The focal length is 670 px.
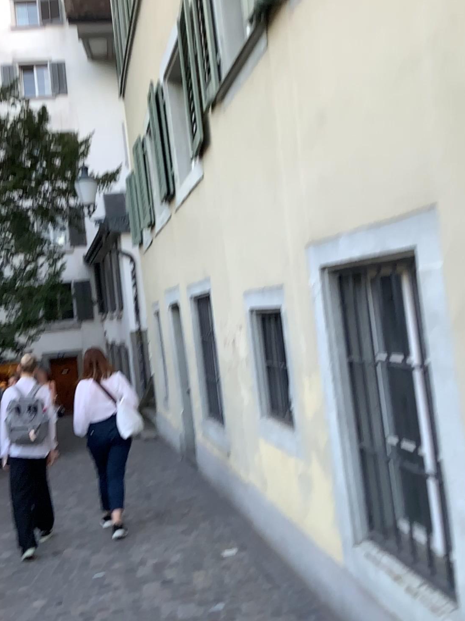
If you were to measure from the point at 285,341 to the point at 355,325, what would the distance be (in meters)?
0.75

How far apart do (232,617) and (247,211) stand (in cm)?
248

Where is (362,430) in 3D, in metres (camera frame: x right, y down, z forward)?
(0.63, 0.59, 3.28)

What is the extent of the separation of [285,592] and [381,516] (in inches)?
46.1

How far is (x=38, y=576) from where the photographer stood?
4998 mm

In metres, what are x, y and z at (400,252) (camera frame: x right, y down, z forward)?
(0.69, -0.24, 2.74)

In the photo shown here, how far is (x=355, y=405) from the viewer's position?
3319mm

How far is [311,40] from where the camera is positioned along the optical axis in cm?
304

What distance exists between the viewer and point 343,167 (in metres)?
2.85

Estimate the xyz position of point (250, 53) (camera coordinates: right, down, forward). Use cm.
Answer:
(11, -155, 401)

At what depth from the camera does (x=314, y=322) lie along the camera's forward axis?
3464 millimetres

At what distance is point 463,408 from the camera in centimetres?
212

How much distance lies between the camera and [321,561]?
381cm

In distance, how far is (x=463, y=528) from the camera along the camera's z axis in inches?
86.5

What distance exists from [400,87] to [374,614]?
2.32 m

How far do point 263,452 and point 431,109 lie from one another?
3.25 meters

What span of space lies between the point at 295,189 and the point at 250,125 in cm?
94

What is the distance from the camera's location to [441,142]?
206cm
